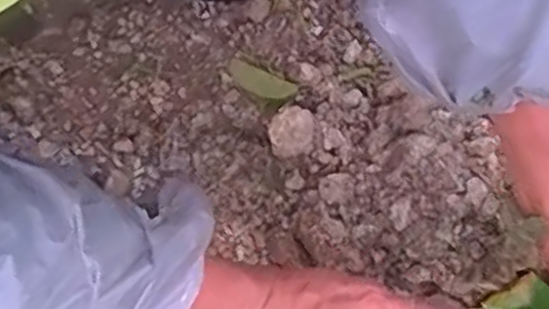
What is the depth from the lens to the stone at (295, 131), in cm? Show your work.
Edge pixels: (292, 105), (292, 158)
Real size across the view ~ 4.2 cm
Apparent size = 158 - 105 = 53 px
Focal length ~ 690 px
Distance from the camera = focal length * real size / apparent size = 690 * 4.2 / 53 = 54.7 cm
